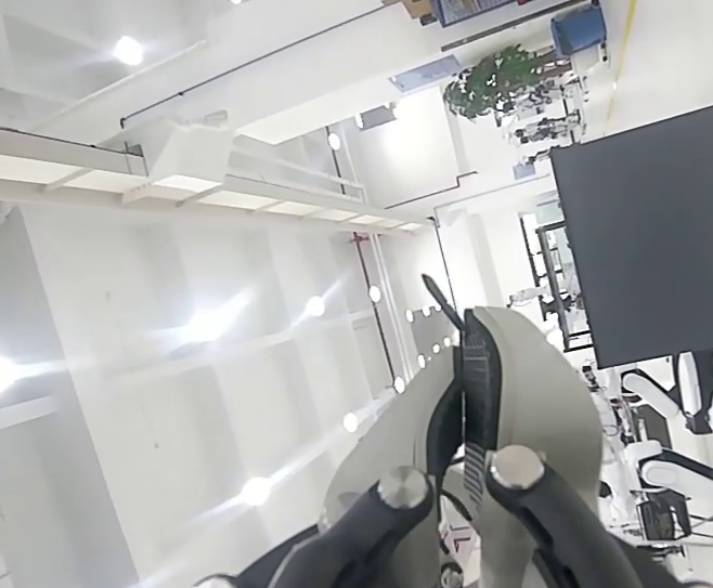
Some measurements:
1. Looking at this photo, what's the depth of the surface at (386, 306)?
841 cm.
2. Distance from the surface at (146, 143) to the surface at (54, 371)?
216 cm.
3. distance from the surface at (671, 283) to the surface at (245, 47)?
477 cm.
